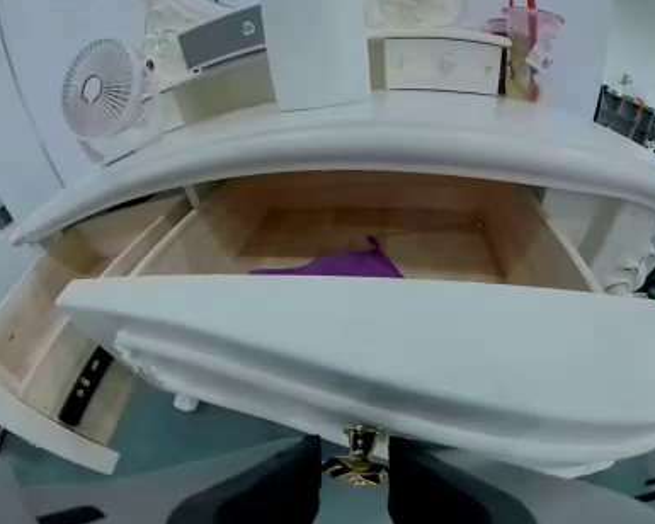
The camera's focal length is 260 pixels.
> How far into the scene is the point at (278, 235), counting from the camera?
32.3 cm
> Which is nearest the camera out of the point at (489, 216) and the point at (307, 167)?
The point at (307, 167)
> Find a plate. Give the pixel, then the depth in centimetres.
Plate not visible
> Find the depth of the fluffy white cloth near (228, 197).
Fluffy white cloth not visible
